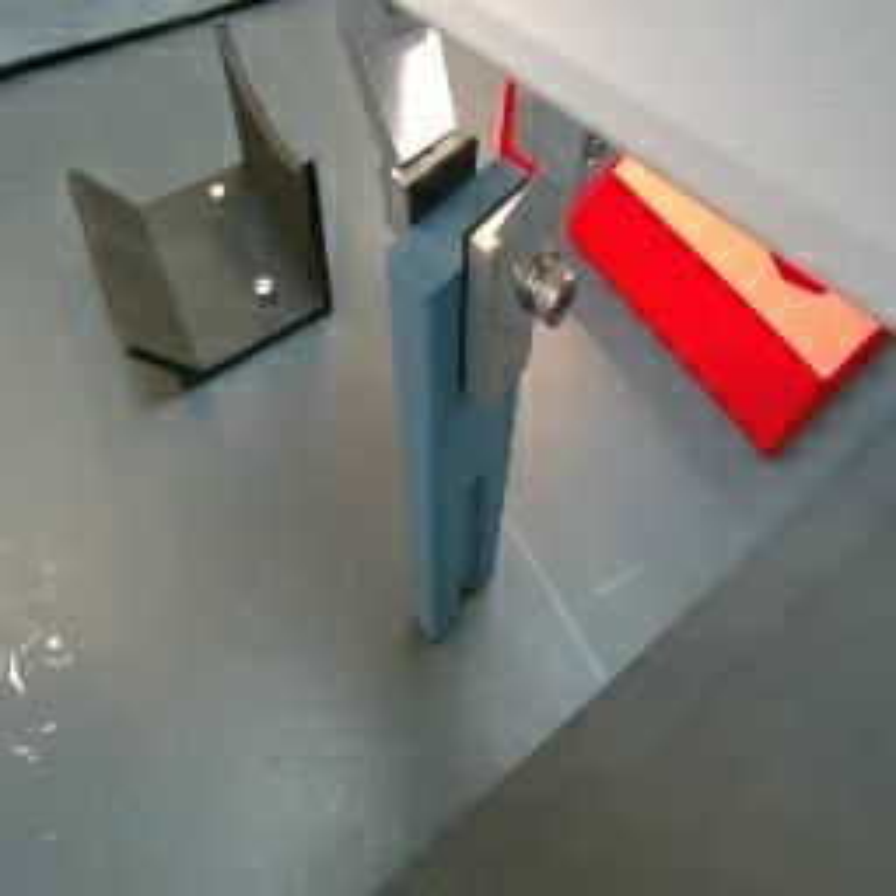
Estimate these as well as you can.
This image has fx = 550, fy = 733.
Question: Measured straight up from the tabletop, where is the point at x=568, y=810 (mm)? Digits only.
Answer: 26

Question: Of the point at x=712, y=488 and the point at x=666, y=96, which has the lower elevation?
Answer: point at x=712, y=488

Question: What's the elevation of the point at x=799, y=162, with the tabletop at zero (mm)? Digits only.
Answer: 197

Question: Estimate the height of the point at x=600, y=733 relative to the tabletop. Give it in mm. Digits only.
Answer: 15

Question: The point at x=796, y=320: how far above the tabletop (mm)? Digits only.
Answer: 50

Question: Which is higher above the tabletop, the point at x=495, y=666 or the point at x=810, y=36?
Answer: point at x=810, y=36

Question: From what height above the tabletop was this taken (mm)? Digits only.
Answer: 231

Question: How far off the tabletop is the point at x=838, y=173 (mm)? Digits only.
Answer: 198

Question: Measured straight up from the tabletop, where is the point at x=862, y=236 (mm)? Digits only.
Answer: 195

